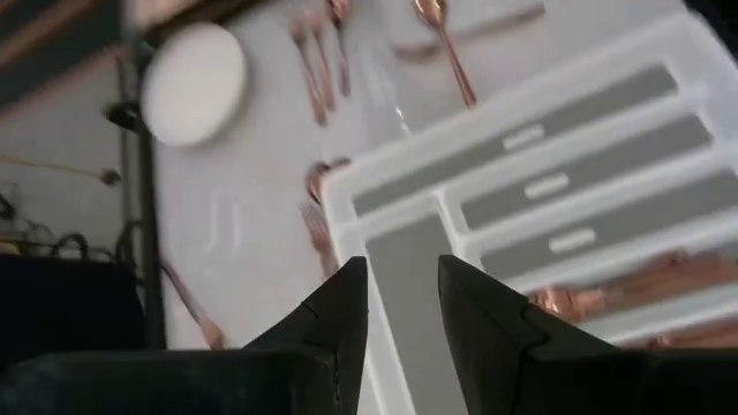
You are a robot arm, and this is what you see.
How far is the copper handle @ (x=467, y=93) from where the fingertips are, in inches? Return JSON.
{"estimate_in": 15.0}
